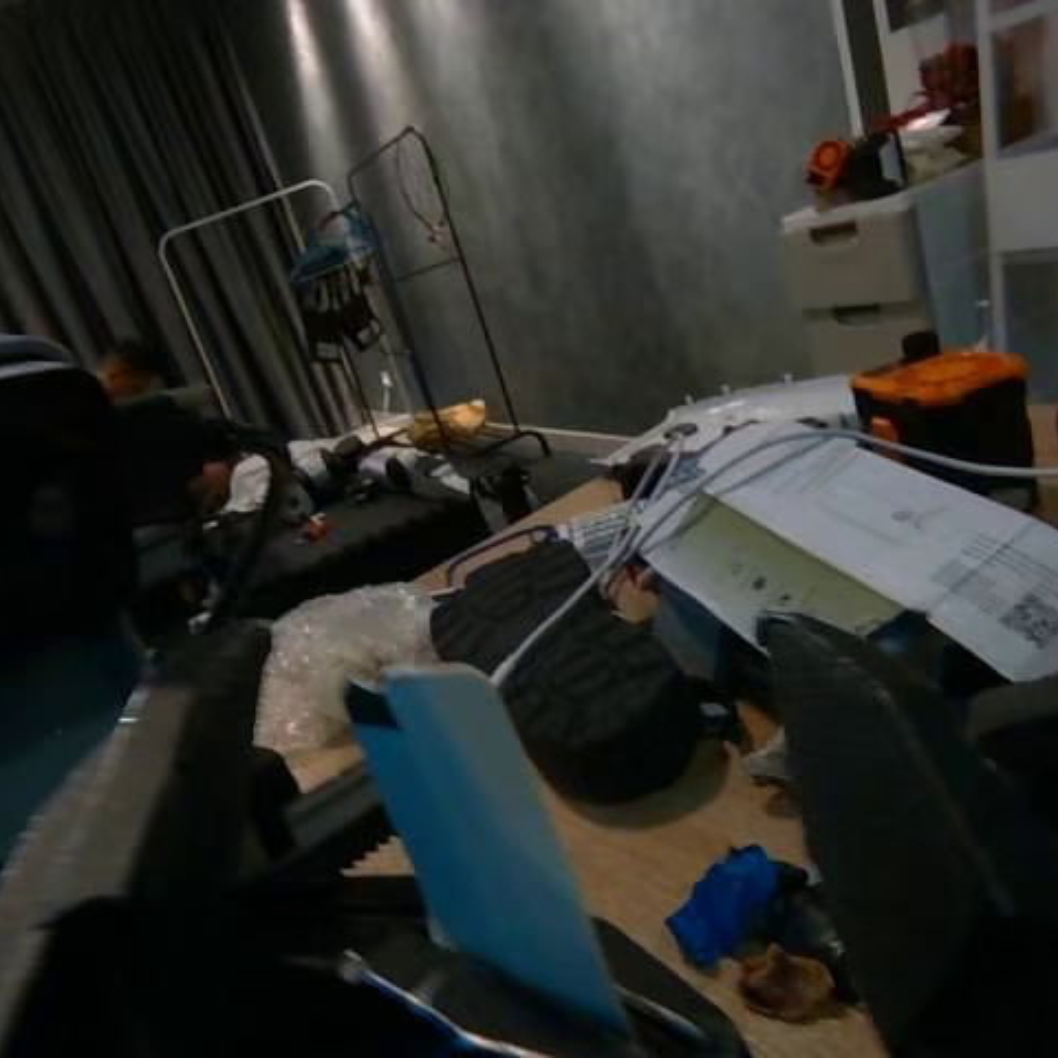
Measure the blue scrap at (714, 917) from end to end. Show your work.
Actual span ≈ 4.7 cm
Edges: (683, 956), (766, 853)
Span in the image = sqrt((766 - 683)^2 + (956 - 853)^2) = 132 px
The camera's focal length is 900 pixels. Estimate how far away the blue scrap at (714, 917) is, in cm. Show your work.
Depth = focal length * actual span / span in the image = 900 * 4.7 / 132 = 32.0 cm
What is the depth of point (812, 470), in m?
0.437
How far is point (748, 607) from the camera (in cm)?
40.8
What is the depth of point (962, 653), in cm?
33.6
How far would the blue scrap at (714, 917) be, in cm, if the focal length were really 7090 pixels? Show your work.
Depth = focal length * actual span / span in the image = 7090 * 4.7 / 132 = 252.4 cm
